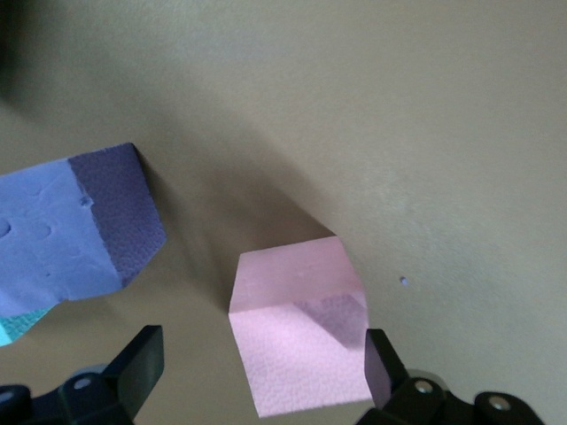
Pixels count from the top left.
Q1. Based on this photo, what's the distance between the spot at pixel 295,187 and the spot at pixel 142,84 in centimetres?
A1. 9.7

Q2. Estimate how far from the lens the spot at pixel 81,223 is. (Unit: centimetres)
A2. 13.9

Q3. Please identify which of the spot at pixel 125,189 and the spot at pixel 255,199 is nearest the camera.
A3. spot at pixel 125,189

Q4. Need depth of the spot at pixel 295,187 from the camera. (Unit: centimetres)
A4. 19.5

Q5. What's the distance to the spot at pixel 120,297 from the camera position in centimetres?
A5. 21.4

Q6. What's the depth to the spot at pixel 320,311 in centimetres?
A6. 14.6

Q7. How far into the scene is the spot at pixel 142,84, counting from the camera in centimetres?
A7. 17.7

